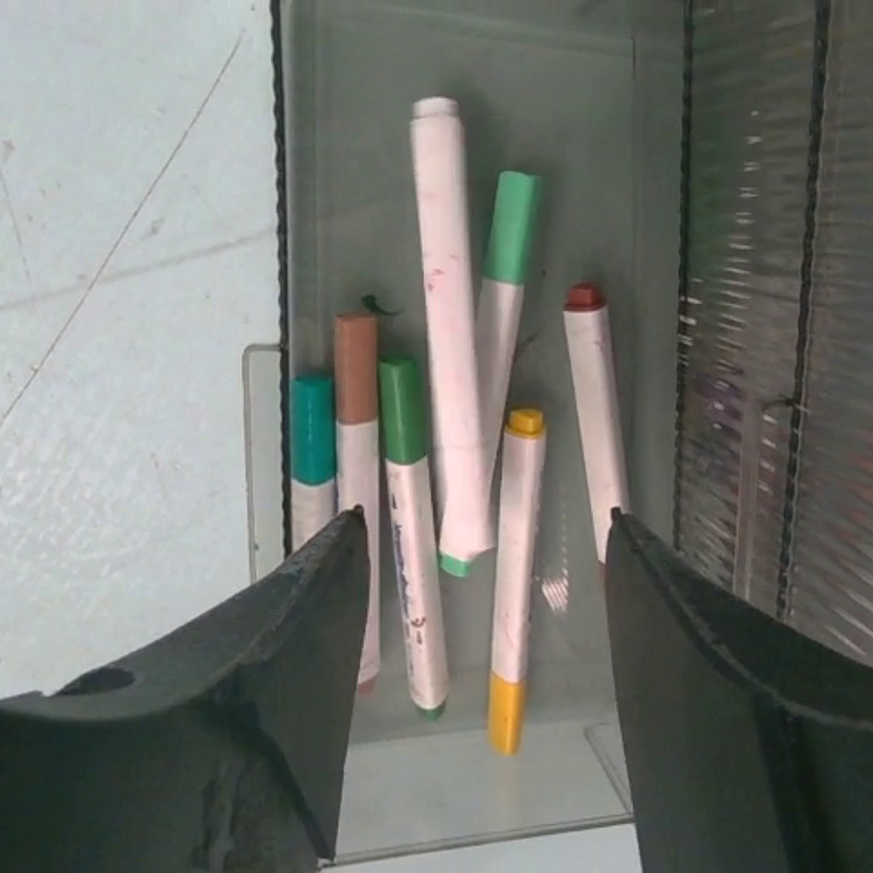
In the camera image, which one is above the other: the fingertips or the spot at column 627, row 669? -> the fingertips
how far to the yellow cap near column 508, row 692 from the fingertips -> 5.5 in
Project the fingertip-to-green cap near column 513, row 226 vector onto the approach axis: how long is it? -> 4.1 in
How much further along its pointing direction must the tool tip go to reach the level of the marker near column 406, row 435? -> 2.6 in
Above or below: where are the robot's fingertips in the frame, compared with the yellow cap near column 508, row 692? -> above
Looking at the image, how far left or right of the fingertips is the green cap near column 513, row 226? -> 0.3 in to the right
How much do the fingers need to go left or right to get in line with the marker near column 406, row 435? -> 1.0 in to the left
